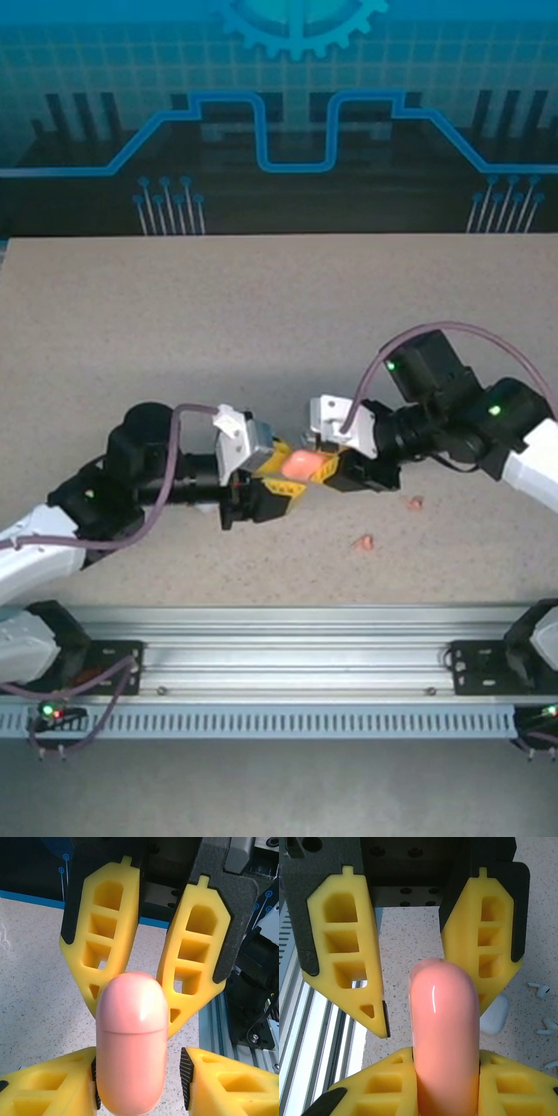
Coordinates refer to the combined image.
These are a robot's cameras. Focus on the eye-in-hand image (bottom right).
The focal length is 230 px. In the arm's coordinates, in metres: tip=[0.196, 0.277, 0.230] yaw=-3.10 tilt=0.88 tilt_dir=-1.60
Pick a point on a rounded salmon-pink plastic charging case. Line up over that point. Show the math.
Rounded salmon-pink plastic charging case: pixel (444, 1028)
Spot straight below the gripper: (448, 1063)
Gap right in the image ≈ -0.005 m
Gap up in the image ≈ 0.007 m
Image right, in the arm's axes = (cos(yaw), sin(yaw)) = (cos(-3.10), sin(-3.10)) = (-0.999, -0.042)
Image up, in the arm's axes = (-sin(yaw), cos(yaw)) = (0.042, -0.999)
Move = gap right × image right + gap up × image up = -0.005 × (-0.999, -0.042) + 0.007 × (0.042, -0.999) = (0.005, -0.007) m
Target = tip + move = (0.196, 0.277) + (0.005, -0.007) = (0.201, 0.270) m
Distance to move = √(0.005² + (-0.007)²) = 0.009 m
Lined up before the move (within 0.02 m)? 0.009 < 0.02, so yes
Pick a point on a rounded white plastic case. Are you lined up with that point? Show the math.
Rounded white plastic case: pixel (494, 1014)
Spot straight below the gripper: (448, 1063)
Gap right in the image ≈ 0.078 m
Gap up in the image ≈ 0.076 m
Image right, in the arm's axes = (cos(yaw), sin(yaw)) = (cos(-3.10), sin(-3.10)) = (-0.999, -0.042)
Image up, in the arm's axes = (-sin(yaw), cos(yaw)) = (0.042, -0.999)
Move = gap right × image right + gap up × image up = 0.078 × (-0.999, -0.042) + 0.076 × (0.042, -0.999) = (-0.075, -0.079) m
Target = tip + move = (0.196, 0.277) + (-0.075, -0.079) = (0.121, 0.198) m
Distance to move = √((-0.075)² + (-0.079)²) = 0.109 m
Lined up (within 0.02 m)? 0.109 ≥ 0.02, so no
